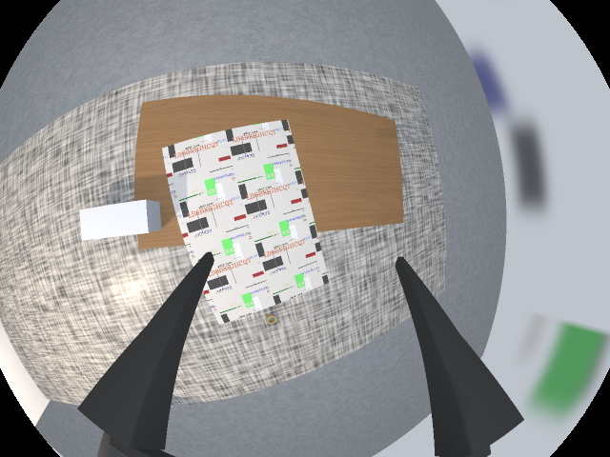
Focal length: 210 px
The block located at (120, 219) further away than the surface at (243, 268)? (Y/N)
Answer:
N
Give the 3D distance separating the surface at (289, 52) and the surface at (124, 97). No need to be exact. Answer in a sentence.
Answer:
That's roughly 124cm.
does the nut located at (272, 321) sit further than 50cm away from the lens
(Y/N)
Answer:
N
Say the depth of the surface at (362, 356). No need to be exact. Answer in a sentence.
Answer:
It's about 142cm away.
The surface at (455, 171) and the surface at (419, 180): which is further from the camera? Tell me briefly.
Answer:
the surface at (455, 171)
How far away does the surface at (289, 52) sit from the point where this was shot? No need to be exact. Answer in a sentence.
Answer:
I'd estimate 102cm.
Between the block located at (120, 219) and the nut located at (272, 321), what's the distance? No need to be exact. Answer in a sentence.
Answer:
The distance is about 28cm.
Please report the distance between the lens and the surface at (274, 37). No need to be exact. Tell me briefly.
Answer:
97cm.
